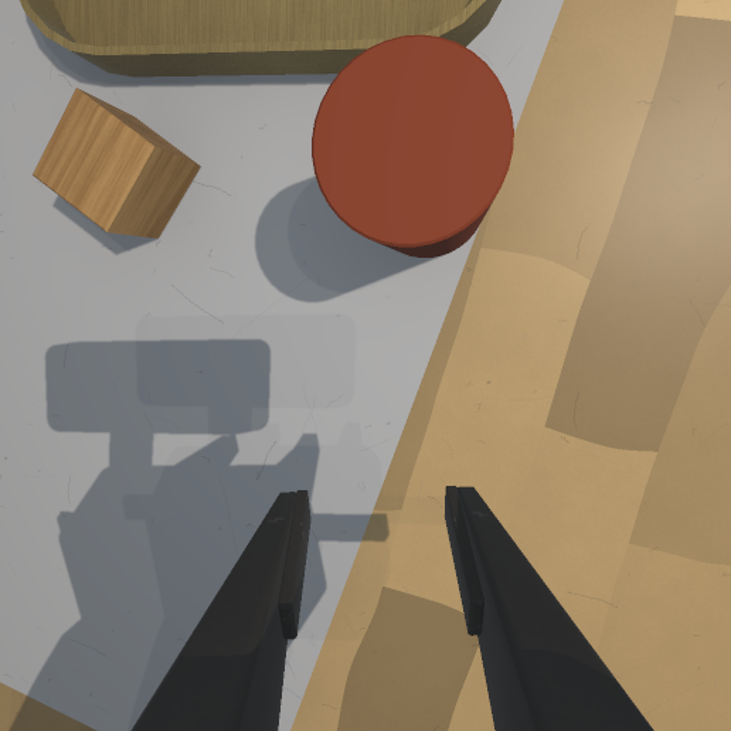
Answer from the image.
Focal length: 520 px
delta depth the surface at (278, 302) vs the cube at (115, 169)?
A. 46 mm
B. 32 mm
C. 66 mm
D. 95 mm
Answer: B
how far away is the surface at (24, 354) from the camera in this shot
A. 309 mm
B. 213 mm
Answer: B
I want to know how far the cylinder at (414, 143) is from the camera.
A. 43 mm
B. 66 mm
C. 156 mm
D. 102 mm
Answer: D
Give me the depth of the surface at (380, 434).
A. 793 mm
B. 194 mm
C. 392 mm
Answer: B
